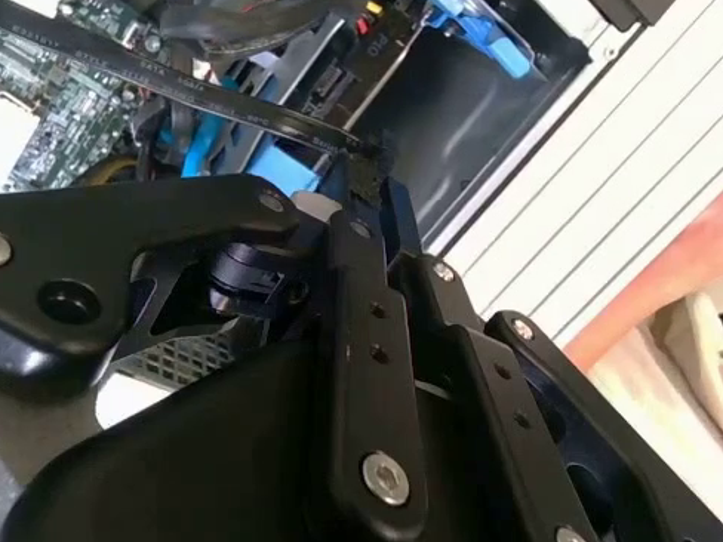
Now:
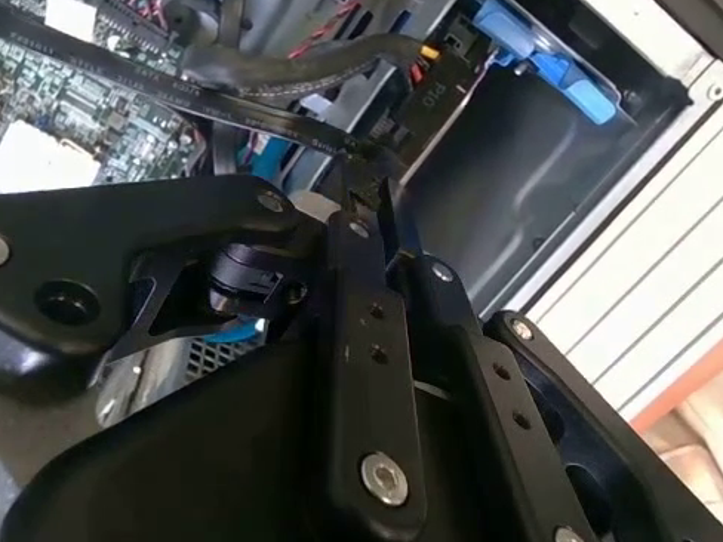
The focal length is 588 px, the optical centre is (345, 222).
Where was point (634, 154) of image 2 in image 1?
[545, 106]
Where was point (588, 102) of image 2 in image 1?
[508, 58]
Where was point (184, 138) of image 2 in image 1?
[127, 94]
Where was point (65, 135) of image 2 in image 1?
[3, 88]
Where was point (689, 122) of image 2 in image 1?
[589, 78]
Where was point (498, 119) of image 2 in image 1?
[427, 81]
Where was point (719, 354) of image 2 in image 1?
[614, 312]
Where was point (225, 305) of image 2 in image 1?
on the gripper
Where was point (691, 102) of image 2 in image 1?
[590, 61]
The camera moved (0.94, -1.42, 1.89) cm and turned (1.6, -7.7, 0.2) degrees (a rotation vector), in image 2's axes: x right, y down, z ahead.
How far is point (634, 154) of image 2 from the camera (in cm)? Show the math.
Match in image 1: (545, 106)
Lens distortion: small
Corrected for the turn = (545, 106) rotated by (-1.6, 7.7, -0.2) degrees = (636, 116)
Disparity in y = 116 - 154 = -38 px
Pixels from centre = 116 - 222 = -106 px
Depth = (focal length × move down - pixels from centre × move ahead) / disparity = (588 × (-1.42) - (-106) × 1.89) / (-38) = (-834.96 - (-200.34)) / (-38) = -634.62 / (-38) = 16.7 cm
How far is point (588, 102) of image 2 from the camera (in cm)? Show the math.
Match in image 1: (508, 58)
Lens distortion: small
Corrected for the turn = (508, 58) rotated by (-1.6, 7.7, -0.2) degrees = (595, 67)
Disparity in y = 67 - 102 = -35 px
Pixels from centre = 67 - 222 = -155 px
Depth = (focal length × move down - pixels from centre × move ahead) / disparity = (588 × (-1.42) - (-155) × 1.89) / (-35) = (-834.96 - (-292.95)) / (-35) = -542.01 / (-35) = 15.5 cm
